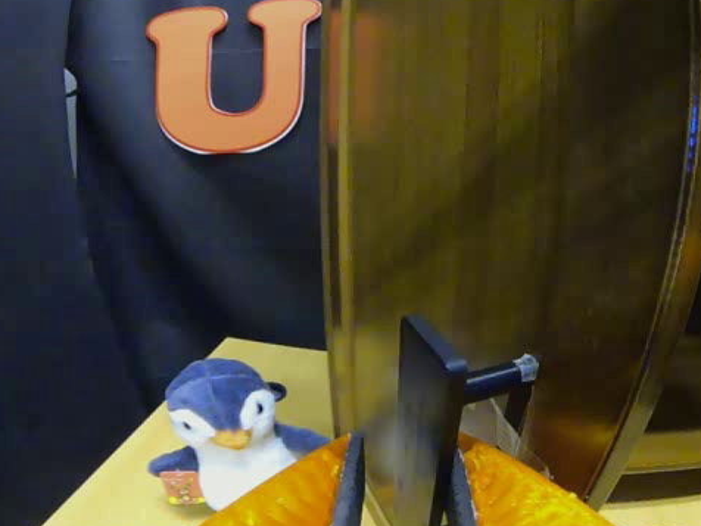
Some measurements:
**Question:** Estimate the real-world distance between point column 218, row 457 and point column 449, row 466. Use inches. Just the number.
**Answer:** 13.5

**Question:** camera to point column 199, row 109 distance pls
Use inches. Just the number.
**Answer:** 28.7

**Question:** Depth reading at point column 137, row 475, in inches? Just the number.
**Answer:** 18.8

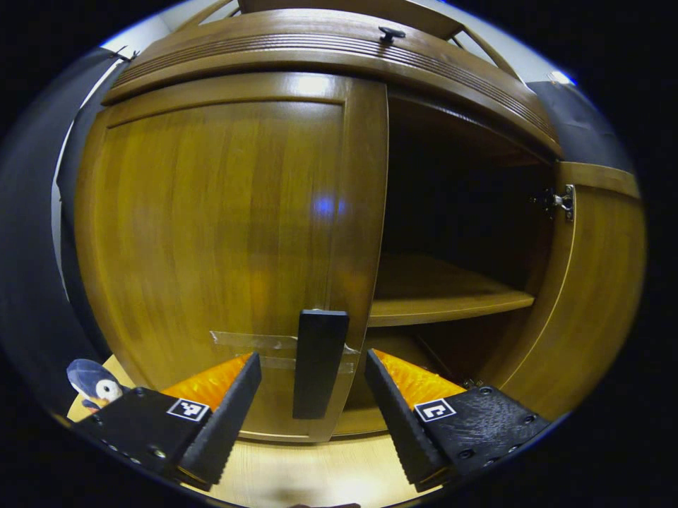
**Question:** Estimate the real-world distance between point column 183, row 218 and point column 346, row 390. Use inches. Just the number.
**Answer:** 9.1

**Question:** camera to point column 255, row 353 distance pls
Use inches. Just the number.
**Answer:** 5.4

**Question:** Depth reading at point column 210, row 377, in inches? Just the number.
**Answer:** 3.6

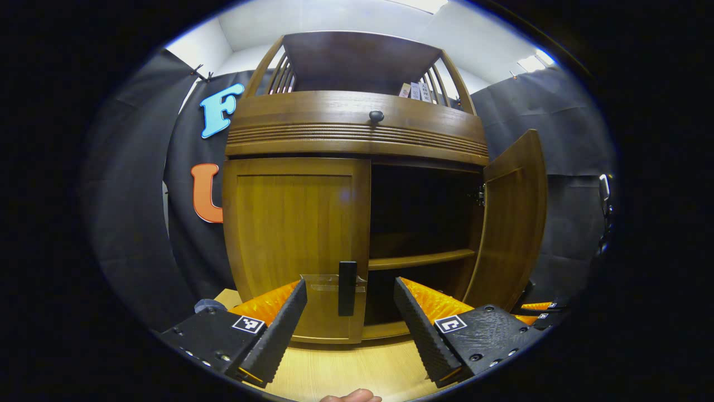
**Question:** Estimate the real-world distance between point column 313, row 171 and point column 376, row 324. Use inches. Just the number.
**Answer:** 19.4

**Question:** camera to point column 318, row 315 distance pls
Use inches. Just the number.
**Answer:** 12.1

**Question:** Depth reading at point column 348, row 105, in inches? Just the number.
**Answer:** 11.2

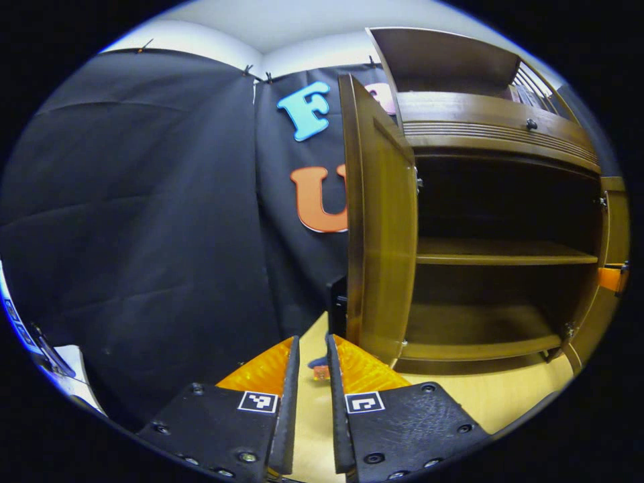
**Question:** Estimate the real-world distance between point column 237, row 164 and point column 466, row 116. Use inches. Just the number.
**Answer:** 28.5

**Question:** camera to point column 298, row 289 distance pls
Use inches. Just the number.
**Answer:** 36.6

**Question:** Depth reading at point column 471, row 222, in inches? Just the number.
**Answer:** 21.5

